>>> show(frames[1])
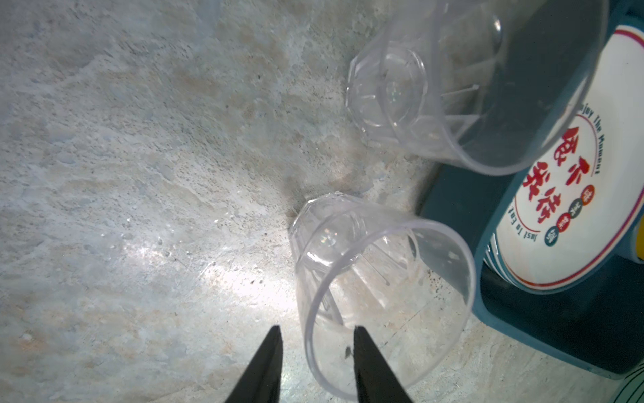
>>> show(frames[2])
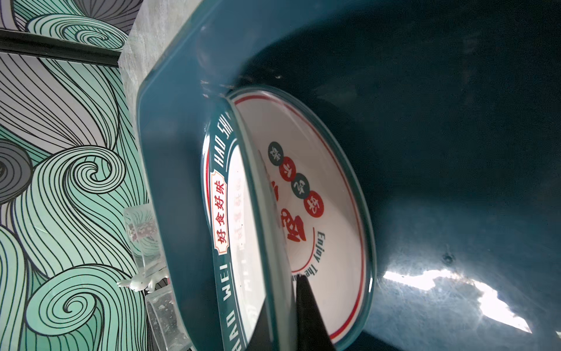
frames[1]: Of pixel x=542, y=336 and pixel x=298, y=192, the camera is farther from pixel x=542, y=336.
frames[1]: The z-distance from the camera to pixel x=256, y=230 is 16.1 centimetres.
